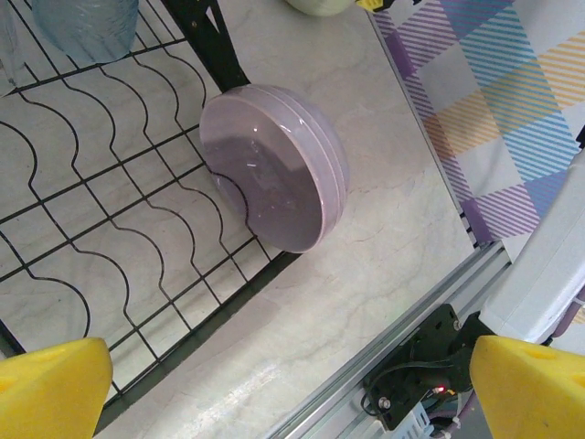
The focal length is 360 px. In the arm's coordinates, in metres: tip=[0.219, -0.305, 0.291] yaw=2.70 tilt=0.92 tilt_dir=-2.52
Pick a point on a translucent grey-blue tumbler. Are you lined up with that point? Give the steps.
Translucent grey-blue tumbler: pixel (94, 31)
Going straight down, the gripper lands at: (122, 345)
Offset right in the picture: about -0.064 m
Offset up in the picture: about 0.256 m
Picture right, in the arm's axes = (cos(yaw), sin(yaw)) = (cos(2.70), sin(2.70)) = (-0.904, 0.427)
Picture up, in the arm's axes = (-sin(yaw), cos(yaw)) = (-0.427, -0.904)
Move = offset right * picture right + offset up * picture up = -0.064 * (-0.904, 0.427) + 0.256 * (-0.427, -0.904) = (-0.051, -0.259) m
Goal = tip + move = (0.219, -0.305) + (-0.051, -0.259) = (0.168, -0.564) m
Distance to move = sqrt((-0.051)^2 + (-0.259)^2) = 0.264 m
Lined up (within 0.02 m)? 0.264 >= 0.02, so no
